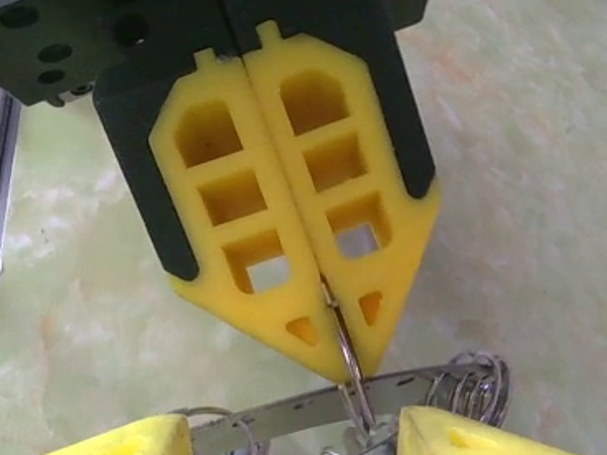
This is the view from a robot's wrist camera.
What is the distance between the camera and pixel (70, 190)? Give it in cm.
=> 34.0 cm
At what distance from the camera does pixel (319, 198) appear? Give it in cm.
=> 11.1 cm
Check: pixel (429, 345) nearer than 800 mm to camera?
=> yes
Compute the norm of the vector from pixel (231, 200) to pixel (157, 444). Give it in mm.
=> 47 mm
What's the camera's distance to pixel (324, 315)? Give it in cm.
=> 11.5 cm
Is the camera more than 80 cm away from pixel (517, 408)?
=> no
